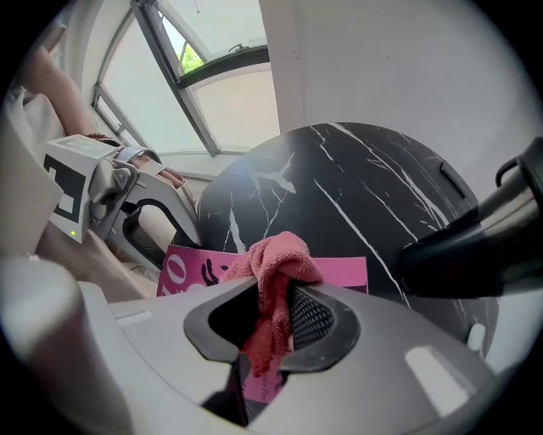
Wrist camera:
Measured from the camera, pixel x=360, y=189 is 17.2cm away.
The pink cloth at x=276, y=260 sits 8.8cm from the camera.
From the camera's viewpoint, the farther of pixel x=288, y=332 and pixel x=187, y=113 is pixel x=187, y=113.
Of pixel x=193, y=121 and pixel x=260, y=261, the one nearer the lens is pixel x=260, y=261.
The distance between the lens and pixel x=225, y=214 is 19.3cm.
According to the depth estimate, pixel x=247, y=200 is 19.7cm from the camera.
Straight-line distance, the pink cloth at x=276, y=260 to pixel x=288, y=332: 7.3cm.
